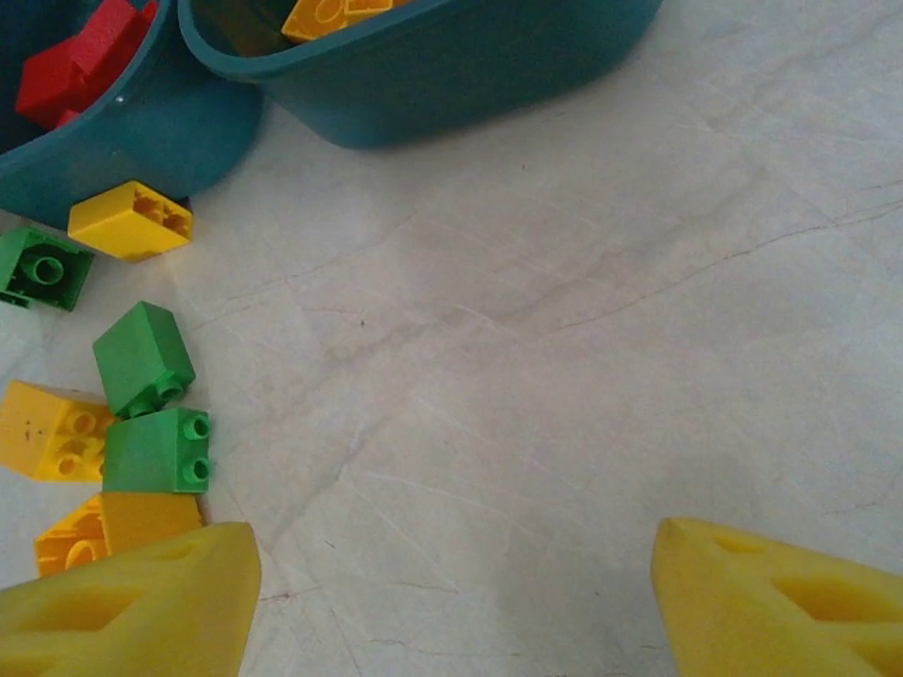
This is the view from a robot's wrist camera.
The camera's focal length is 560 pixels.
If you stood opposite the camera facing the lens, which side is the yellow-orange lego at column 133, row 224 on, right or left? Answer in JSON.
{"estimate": "right"}

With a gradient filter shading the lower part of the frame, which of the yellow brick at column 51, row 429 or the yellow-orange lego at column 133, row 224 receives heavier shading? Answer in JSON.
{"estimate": "the yellow brick"}

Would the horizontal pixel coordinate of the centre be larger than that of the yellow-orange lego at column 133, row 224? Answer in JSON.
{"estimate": "yes"}

